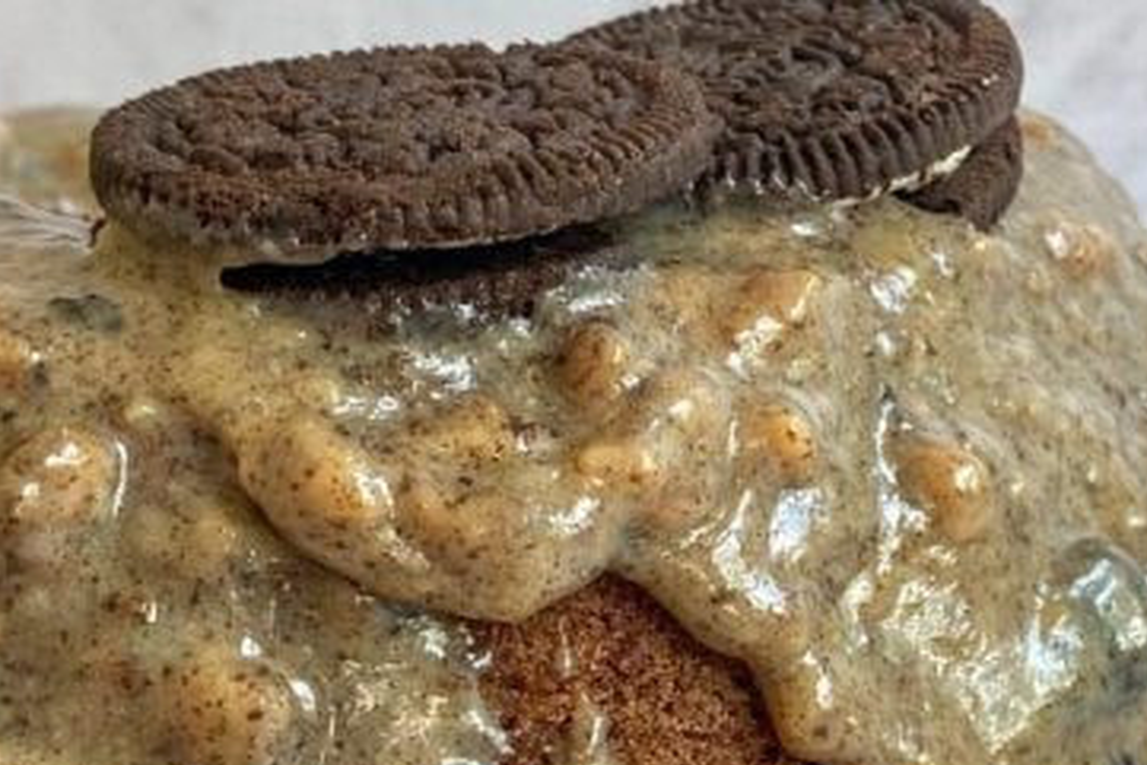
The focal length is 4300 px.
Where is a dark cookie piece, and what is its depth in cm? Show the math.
Location: (398, 147)
Endpoints: (93, 172), (710, 128)
Size in pixels = √((710 - 93)² + (172 - 128)²) = 619 px
Physical size ≈ 4.5 cm
Depth = focal length × physical size / size in pixels = 4300 × 4.5 / 619 = 31.3 cm
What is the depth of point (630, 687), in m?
0.318
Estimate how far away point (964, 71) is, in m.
0.340
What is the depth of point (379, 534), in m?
0.305
